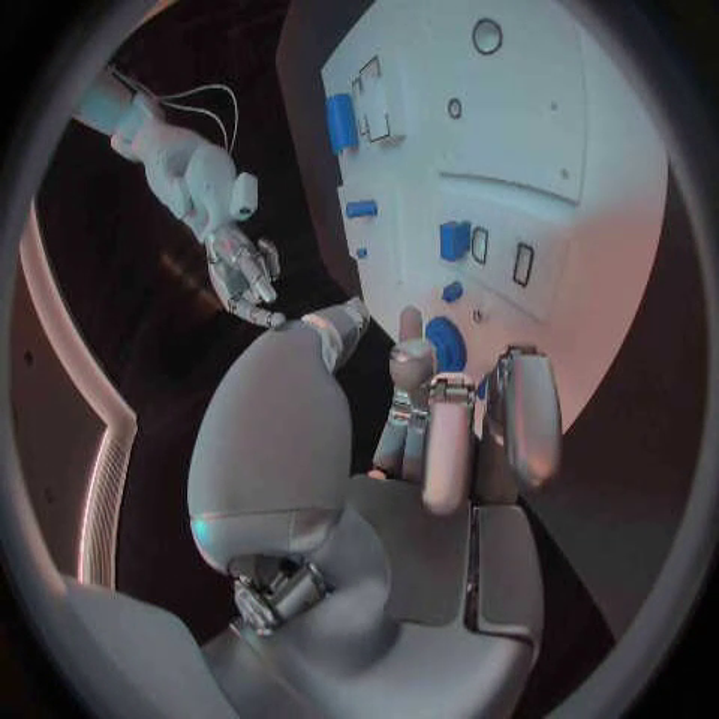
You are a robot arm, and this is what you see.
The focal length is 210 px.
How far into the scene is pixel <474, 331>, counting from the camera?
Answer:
17.5 centimetres.
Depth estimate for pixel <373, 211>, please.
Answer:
22.1 centimetres.
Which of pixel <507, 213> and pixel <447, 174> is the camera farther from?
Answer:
Pixel <447, 174>.
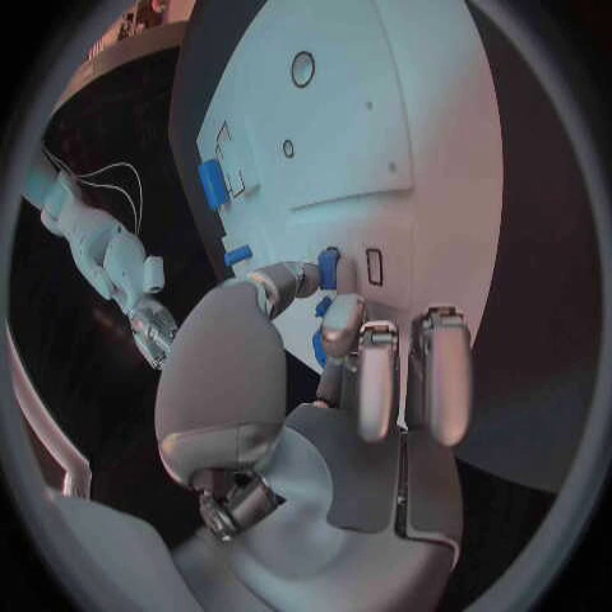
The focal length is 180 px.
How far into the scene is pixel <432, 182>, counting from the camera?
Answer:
6.6 centimetres.
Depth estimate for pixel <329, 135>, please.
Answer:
8.7 centimetres.
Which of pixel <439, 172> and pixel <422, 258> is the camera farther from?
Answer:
Pixel <422, 258>.
